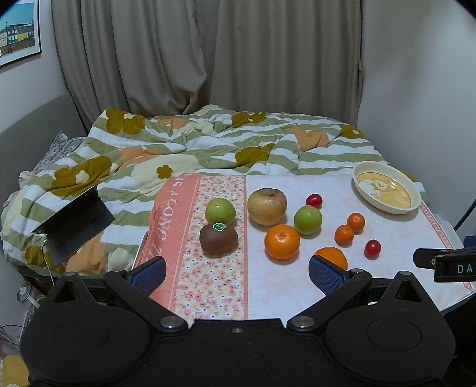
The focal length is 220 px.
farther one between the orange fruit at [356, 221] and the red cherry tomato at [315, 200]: The red cherry tomato.
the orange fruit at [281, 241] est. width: 5.7 cm.
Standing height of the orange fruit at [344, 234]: 2.8 cm.
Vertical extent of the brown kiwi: 4.0 cm.
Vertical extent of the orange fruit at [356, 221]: 3.1 cm.
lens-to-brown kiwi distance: 35.3 cm.
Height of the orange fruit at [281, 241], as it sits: 4.4 cm.
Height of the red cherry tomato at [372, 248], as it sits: 2.5 cm.
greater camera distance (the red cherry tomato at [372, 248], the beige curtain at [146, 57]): The beige curtain.
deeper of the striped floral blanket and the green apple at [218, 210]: The striped floral blanket.
